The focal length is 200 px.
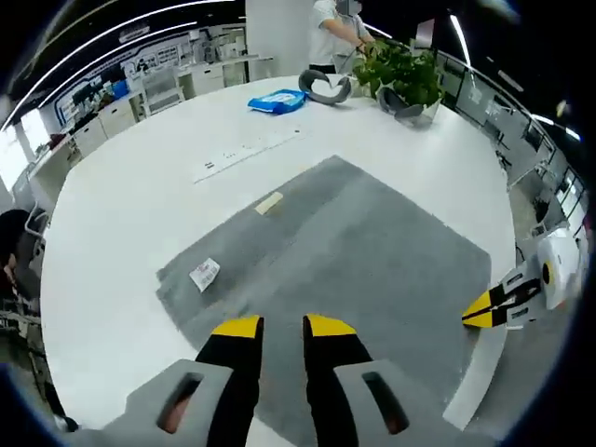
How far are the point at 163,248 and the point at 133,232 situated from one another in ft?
0.246

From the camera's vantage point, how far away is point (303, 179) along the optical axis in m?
0.296

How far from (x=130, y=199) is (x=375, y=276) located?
0.403m

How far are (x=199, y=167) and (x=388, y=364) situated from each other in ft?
1.198

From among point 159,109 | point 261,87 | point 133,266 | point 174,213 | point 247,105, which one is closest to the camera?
point 133,266

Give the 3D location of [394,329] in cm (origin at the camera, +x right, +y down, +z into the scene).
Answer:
(10.7, 10.5, 16.3)

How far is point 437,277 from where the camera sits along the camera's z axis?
7.72 inches

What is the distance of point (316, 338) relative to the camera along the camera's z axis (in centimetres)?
7.7

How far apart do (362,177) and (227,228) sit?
0.742 ft

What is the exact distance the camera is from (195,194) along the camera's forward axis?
0.275 meters

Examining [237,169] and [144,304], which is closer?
[144,304]

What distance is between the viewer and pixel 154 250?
0.212 metres

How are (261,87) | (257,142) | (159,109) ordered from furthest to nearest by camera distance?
(159,109) > (261,87) > (257,142)

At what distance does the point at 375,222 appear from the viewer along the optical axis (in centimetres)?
24.8

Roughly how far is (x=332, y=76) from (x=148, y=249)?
1.153m

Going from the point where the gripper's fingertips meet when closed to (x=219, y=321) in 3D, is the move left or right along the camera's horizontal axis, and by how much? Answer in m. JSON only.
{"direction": "left", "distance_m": 0.066}

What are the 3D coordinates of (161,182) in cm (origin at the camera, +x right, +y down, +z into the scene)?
(-23.2, -8.0, 29.4)

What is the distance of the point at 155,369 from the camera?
0.413 feet

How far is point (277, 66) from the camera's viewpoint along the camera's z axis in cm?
230.3

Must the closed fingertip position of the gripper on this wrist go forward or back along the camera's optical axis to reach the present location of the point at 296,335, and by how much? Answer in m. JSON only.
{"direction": "forward", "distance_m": 0.038}

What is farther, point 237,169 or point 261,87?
point 261,87

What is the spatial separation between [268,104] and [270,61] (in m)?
2.930

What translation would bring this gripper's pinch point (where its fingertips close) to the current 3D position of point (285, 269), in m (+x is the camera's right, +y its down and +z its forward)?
(-0.003, -0.005, 0.081)

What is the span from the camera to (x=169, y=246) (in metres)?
0.218

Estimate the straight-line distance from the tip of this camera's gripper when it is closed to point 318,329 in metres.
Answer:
0.042

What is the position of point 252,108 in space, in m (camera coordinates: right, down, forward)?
(-0.110, -0.343, 0.496)

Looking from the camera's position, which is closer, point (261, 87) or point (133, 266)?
point (133, 266)
